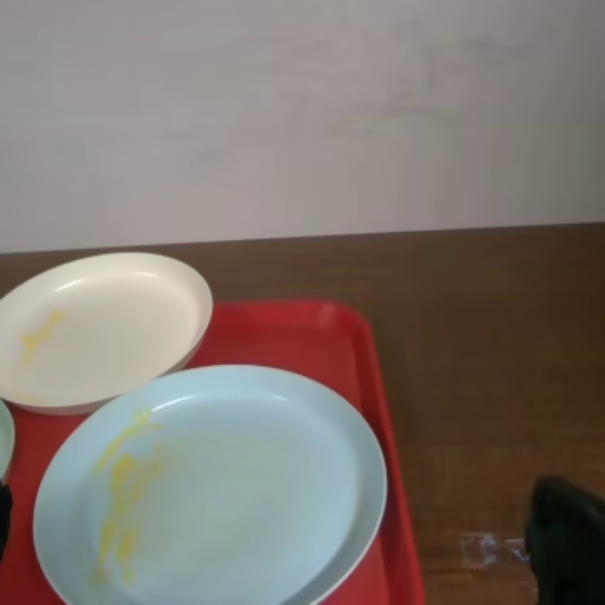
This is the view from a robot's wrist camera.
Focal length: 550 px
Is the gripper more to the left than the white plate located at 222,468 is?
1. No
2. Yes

1

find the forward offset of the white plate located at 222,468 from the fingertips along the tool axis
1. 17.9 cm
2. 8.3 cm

1

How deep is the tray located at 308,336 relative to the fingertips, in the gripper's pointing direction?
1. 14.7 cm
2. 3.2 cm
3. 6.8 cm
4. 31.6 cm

4

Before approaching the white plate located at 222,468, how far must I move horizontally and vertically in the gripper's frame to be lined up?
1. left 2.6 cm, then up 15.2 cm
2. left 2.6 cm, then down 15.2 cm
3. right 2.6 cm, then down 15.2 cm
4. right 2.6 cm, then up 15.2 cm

2

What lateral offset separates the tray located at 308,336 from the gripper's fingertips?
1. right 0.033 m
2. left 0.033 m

1

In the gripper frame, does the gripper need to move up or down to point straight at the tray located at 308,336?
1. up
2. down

2

